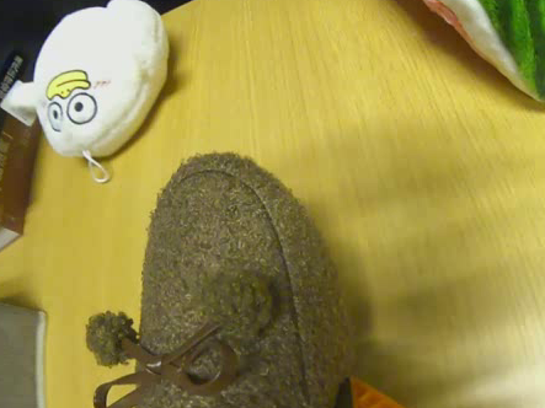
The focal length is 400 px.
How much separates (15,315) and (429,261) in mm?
366

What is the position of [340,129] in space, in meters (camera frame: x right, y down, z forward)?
(0.048, -0.063, 0.288)

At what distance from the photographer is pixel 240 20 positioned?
1.420ft

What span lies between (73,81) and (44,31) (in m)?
0.417

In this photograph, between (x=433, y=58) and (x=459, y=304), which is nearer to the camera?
(x=459, y=304)

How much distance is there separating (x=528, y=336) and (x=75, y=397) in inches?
14.12

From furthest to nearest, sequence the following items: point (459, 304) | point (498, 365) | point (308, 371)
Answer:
point (459, 304), point (498, 365), point (308, 371)

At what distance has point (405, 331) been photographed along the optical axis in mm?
202

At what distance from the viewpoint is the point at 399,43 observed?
303mm

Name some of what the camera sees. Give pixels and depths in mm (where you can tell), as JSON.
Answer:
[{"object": "round wooden table", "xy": [514, 257], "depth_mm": 191}, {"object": "brown fuzzy shoe", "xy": [239, 294]}]

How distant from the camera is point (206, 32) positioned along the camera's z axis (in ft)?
1.479

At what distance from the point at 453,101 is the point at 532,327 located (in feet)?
0.591

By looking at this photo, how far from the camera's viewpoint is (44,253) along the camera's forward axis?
399 mm

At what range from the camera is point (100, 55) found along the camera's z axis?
0.343m

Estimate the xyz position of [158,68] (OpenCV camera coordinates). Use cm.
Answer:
(-11.7, -15.4, 37.0)

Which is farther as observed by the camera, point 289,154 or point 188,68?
point 188,68

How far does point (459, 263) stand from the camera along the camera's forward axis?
20.5 cm

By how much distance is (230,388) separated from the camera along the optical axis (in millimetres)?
102
